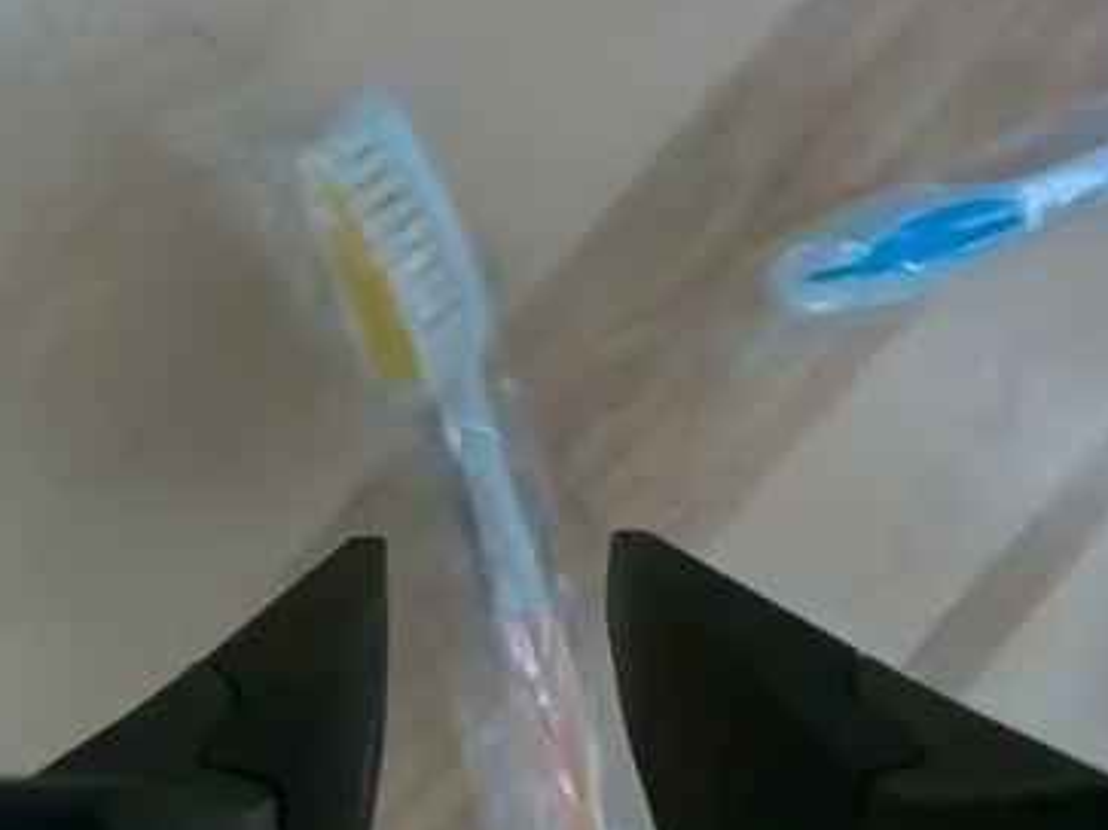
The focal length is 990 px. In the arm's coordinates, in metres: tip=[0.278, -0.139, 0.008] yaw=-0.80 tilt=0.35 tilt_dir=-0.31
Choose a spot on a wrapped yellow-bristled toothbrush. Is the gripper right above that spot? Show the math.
Wrapped yellow-bristled toothbrush: pixel (413, 334)
Where the gripper would land: (448, 518)
Offset right in the image ~ -0.007 m
Offset up in the image ~ 0.025 m
Image right, in the arm's axes = (cos(yaw), sin(yaw)) = (cos(-0.80), sin(-0.80)) = (0.697, -0.717)
Image up, in the arm's axes = (-sin(yaw), cos(yaw)) = (0.717, 0.697)
Move = offset right * image right + offset up * image up = -0.007 * (0.697, -0.717) + 0.025 * (0.717, 0.697) = (0.013, 0.022) m
Goal = tip + move = (0.278, -0.139) + (0.013, 0.022) = (0.291, -0.117) m
Distance to move = sqrt(0.013**2 + 0.022**2) = 0.026 m
Lined up (within 0.02 m)? 0.026 >= 0.02, so no
